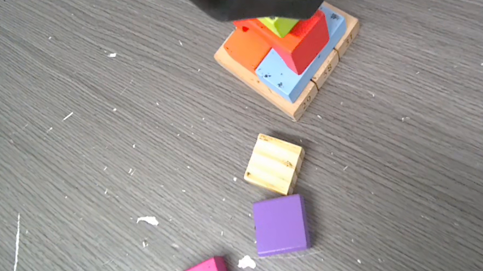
<question>Scrolling through this picture from its lower end, which of the purple cube at x=279, y=215 or the tan cube at x=275, y=163 do you come across first?</question>
<answer>the purple cube</answer>
<question>If the photo is trimmed a little at a time from the bottom, which of the purple cube at x=279, y=215 or the tan cube at x=275, y=163 gets cut off first?</question>
<answer>the purple cube</answer>
